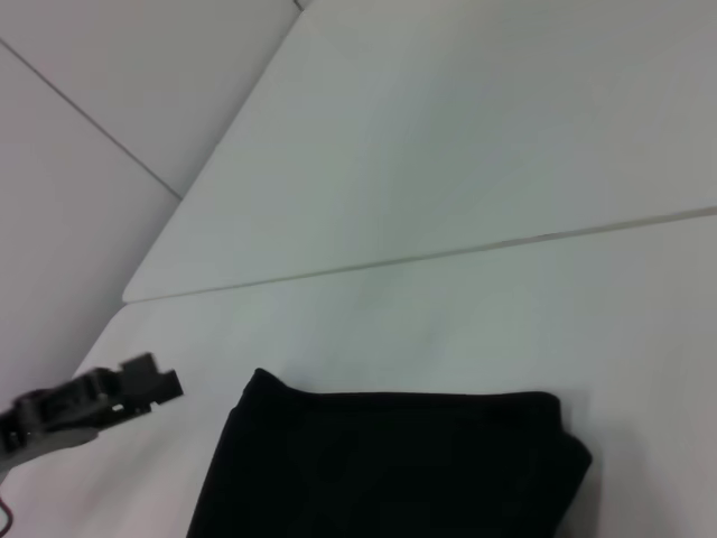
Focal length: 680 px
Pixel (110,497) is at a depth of 56 centimetres.
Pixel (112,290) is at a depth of 88 centimetres.
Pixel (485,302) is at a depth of 42 centimetres.
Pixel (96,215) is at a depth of 87 centimetres.
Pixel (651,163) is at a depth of 41 centimetres.
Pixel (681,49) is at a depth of 45 centimetres.
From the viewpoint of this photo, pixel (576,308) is 37 centimetres away.
